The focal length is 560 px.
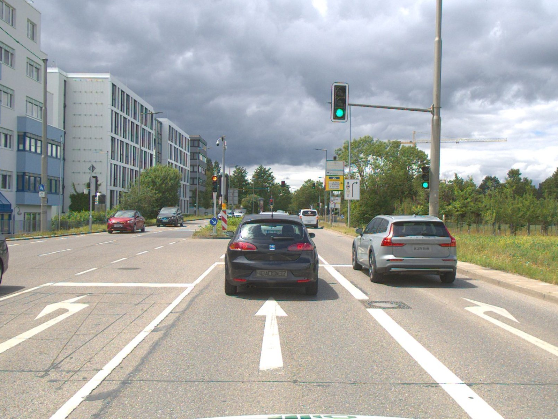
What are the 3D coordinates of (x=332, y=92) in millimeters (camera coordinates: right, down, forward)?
(1995, -4172, 21100)

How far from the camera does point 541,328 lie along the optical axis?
7.51 meters

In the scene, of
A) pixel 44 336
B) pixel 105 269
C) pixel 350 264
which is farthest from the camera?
pixel 350 264

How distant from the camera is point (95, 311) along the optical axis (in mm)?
8425

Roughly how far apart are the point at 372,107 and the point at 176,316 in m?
15.4

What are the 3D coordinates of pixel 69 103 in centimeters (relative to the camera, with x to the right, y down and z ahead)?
(-2864, -1380, 7720)

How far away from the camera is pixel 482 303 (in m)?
9.60

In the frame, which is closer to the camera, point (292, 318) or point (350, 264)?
point (292, 318)

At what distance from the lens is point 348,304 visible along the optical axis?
31.2 feet

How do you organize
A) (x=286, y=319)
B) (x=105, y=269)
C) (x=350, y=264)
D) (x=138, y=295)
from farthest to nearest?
(x=350, y=264) > (x=105, y=269) > (x=138, y=295) > (x=286, y=319)

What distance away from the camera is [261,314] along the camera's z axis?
837cm

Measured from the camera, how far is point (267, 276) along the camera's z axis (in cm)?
971

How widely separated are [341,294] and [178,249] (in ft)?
42.5

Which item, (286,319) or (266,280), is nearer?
(286,319)

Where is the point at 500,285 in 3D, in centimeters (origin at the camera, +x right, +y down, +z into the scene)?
(476, 155, 1206)

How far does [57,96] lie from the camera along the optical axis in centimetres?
7449

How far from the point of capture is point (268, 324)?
24.3ft

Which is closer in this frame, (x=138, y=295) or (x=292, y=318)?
(x=292, y=318)

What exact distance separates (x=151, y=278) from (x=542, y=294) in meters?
8.12

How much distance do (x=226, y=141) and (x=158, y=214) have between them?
963 inches

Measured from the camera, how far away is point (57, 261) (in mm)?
17058

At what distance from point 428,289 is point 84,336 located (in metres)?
6.95

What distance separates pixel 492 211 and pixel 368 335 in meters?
52.3
